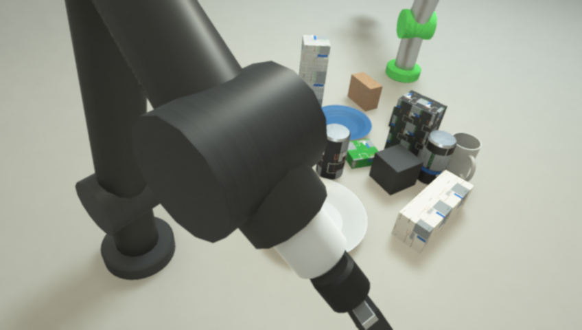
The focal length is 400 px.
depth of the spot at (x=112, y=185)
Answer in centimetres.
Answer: 57.7
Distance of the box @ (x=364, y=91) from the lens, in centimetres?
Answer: 116.3
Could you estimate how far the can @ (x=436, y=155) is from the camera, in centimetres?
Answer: 89.8
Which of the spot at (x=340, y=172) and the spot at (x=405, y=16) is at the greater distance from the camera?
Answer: spot at (x=405, y=16)
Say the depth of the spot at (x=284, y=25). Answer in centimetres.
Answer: 164.7
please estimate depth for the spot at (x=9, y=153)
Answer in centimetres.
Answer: 93.2
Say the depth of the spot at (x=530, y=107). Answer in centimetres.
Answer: 128.1
